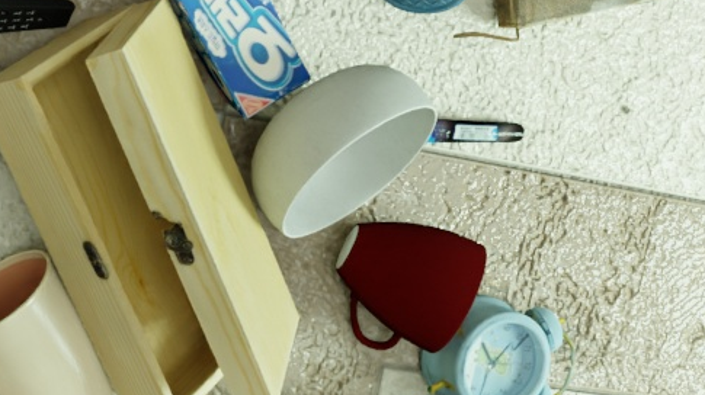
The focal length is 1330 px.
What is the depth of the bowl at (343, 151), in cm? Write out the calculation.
Edge pixels: (261, 211), (413, 80)
True size ~ 13.6 cm
Apparent size = sqrt((413 - 261)**2 + (211 - 80)**2) = 201 px
Depth = focal length * true size / apparent size = 1330 * 13.6 / 201 = 90.0 cm
